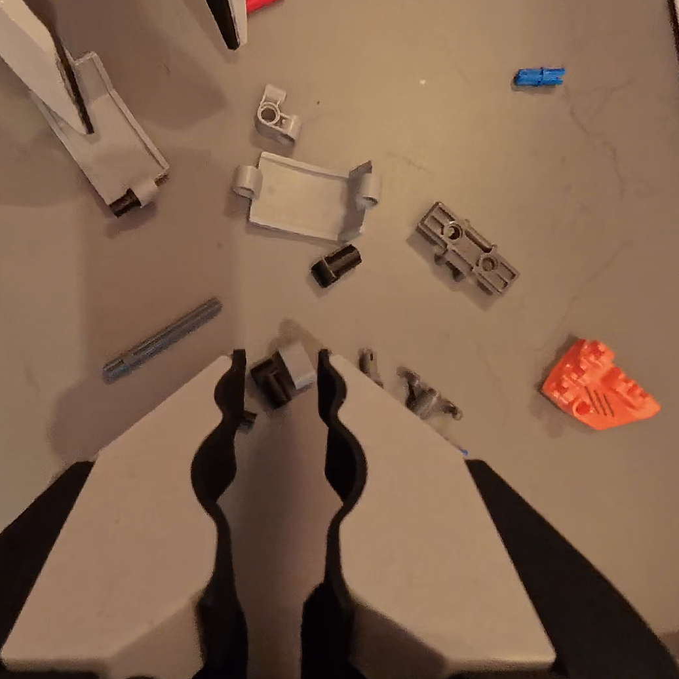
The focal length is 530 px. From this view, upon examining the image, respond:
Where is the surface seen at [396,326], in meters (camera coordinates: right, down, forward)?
(0.019, -0.003, 0.189)

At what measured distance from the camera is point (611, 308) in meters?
0.206

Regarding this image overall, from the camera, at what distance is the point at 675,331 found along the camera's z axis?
0.210m

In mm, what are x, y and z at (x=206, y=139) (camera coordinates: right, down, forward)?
(-47, -66, 185)

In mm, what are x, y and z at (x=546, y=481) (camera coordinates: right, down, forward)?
(72, 52, 192)

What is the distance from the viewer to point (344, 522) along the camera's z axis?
7.9 cm

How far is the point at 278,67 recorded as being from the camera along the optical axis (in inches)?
7.64

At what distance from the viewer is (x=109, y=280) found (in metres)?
0.172

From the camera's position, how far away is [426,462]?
0.094 m

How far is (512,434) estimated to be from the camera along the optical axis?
19.2 cm

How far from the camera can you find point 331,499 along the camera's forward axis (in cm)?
17.6

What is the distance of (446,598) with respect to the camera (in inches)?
2.68
